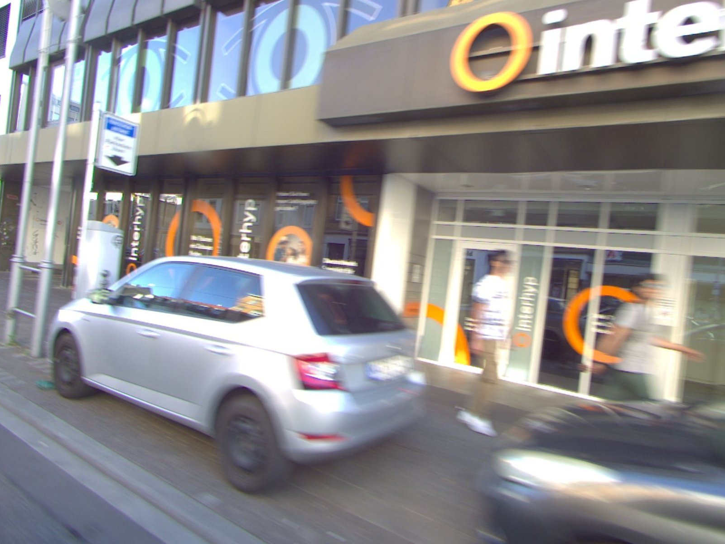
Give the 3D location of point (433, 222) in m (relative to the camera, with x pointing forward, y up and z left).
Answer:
(8.16, 0.87, -1.32)

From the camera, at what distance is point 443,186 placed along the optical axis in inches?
290

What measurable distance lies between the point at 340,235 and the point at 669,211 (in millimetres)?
7950

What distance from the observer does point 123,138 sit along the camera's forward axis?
21.8 ft

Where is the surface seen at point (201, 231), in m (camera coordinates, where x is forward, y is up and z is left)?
(10.31, 0.86, 3.58)

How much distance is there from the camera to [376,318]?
3.33m

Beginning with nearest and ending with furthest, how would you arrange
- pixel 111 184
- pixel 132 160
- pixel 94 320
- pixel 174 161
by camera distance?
pixel 94 320 → pixel 132 160 → pixel 174 161 → pixel 111 184

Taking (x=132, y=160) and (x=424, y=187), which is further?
(x=424, y=187)

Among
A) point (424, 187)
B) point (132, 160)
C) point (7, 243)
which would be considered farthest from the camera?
point (7, 243)

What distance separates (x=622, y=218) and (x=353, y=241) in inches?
284

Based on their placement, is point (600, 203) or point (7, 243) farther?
point (7, 243)

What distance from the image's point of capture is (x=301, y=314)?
2978 millimetres

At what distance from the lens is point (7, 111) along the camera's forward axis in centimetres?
1641

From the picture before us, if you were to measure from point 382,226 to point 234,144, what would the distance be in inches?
98.5

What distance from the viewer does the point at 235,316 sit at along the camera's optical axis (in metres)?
3.24

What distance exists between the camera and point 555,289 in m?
18.0

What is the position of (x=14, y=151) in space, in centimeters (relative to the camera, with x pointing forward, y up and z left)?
(1162, 282, 847)

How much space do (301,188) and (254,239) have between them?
5.52ft

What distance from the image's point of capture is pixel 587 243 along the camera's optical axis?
21.8 feet

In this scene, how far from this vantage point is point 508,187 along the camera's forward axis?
6.83m

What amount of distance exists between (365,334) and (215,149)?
16.7 ft

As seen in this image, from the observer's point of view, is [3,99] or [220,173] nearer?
[220,173]

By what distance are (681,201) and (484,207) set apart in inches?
118
